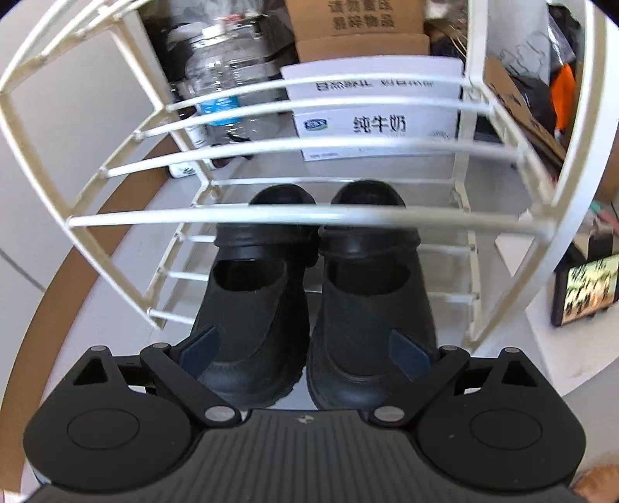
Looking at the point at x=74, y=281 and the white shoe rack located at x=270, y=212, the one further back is the point at x=74, y=281.
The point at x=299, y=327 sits 9.1 in from the camera.
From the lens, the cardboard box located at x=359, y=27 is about 17.1 in away.
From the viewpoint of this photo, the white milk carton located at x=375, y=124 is 16.8 in away.
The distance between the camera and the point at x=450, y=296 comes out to 10.8 in.
